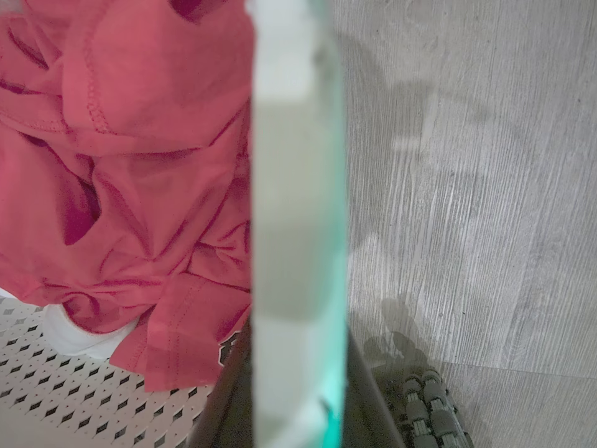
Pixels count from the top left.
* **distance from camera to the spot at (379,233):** 0.355 m
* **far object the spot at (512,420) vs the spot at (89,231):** The spot at (512,420)
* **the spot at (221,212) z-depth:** 0.156 m
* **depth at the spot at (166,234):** 0.147 m
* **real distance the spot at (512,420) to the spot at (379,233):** 0.284 m
